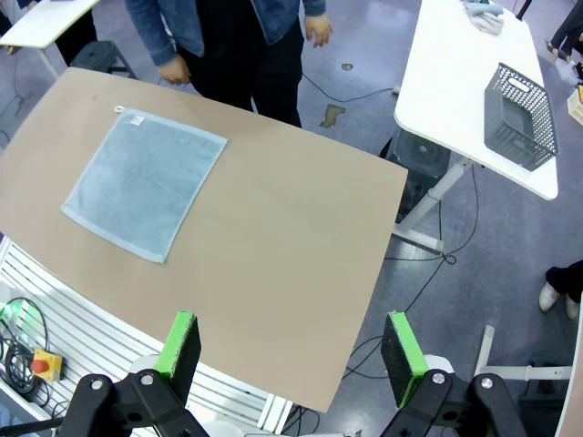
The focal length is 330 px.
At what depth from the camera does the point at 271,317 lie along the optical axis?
649 millimetres

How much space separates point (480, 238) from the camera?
5.504ft

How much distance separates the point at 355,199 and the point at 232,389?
537mm

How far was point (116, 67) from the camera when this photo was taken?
180.3cm

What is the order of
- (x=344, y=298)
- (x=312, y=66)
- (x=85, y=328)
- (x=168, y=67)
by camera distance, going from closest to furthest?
(x=344, y=298) < (x=85, y=328) < (x=168, y=67) < (x=312, y=66)

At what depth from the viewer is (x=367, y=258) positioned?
70.1 centimetres

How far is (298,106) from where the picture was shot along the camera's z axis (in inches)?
76.33

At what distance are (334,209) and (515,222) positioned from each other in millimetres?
1612

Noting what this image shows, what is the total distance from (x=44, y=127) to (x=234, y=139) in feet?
2.154

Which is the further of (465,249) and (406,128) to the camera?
(465,249)

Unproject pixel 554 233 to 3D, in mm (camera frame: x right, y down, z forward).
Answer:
(1741, 52, 1700)

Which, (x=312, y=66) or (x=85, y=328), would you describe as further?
(x=312, y=66)

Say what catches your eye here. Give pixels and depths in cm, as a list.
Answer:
- basket (518, 114): 89.4 cm
- towel (147, 183): 74.2 cm

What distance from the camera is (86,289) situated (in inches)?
25.37

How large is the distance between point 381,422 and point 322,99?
73.26 inches

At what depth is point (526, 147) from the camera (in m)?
0.741

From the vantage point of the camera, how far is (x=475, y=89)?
3.017ft

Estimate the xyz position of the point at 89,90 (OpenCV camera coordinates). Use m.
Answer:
(-0.652, -0.434, 0.855)
